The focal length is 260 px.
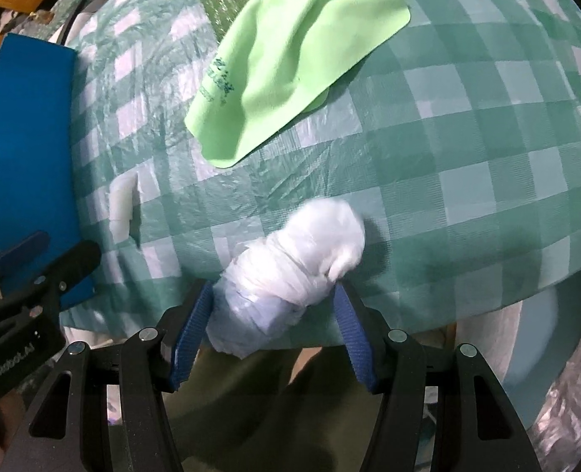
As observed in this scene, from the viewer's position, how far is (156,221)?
17.1 centimetres

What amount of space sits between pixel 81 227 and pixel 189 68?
191 mm

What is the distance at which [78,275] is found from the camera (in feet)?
0.347

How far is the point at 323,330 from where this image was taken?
15.2 cm

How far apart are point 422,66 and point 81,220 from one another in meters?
0.315

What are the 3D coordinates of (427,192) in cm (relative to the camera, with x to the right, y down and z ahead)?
(7.5, -2.2, 12.5)

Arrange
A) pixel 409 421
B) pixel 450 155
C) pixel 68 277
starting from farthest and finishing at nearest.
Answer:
pixel 450 155 > pixel 68 277 > pixel 409 421

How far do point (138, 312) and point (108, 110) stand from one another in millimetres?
186

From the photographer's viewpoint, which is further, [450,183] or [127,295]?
[127,295]

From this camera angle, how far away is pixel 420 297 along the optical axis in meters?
0.135

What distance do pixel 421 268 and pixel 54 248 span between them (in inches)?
11.78

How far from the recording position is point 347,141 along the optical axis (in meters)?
0.130

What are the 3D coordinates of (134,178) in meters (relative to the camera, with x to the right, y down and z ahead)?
(-0.120, -0.043, 0.170)

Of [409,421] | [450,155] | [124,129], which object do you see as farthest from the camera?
[124,129]

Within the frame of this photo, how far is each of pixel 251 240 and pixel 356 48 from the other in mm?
130

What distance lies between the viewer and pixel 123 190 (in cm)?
16.5

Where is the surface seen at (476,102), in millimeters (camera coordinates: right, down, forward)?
(110, -74, 105)

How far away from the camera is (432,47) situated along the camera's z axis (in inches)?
4.11

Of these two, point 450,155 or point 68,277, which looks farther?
point 450,155

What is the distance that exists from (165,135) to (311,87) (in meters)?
0.106

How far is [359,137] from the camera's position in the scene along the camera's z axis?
0.128 metres

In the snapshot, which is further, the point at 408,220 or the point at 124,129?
the point at 124,129

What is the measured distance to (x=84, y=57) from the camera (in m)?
0.165
